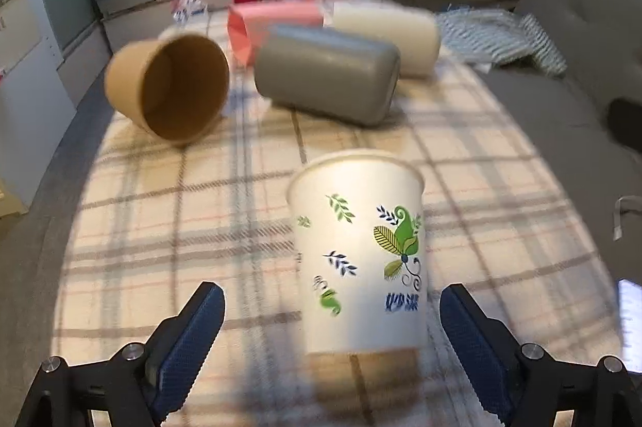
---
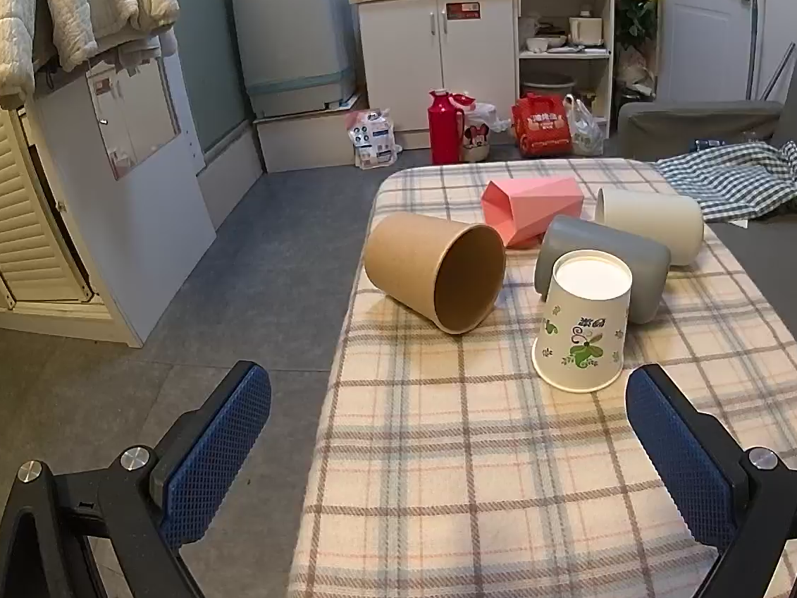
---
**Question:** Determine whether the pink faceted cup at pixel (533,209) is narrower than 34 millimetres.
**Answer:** no

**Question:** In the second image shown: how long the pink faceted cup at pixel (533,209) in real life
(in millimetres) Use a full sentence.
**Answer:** Physically, the pink faceted cup at pixel (533,209) is about 106 millimetres in length.

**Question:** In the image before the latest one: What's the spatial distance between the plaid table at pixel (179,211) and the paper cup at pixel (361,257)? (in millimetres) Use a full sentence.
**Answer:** The Euclidean distance from the plaid table at pixel (179,211) to the paper cup at pixel (361,257) measures 142 millimetres.

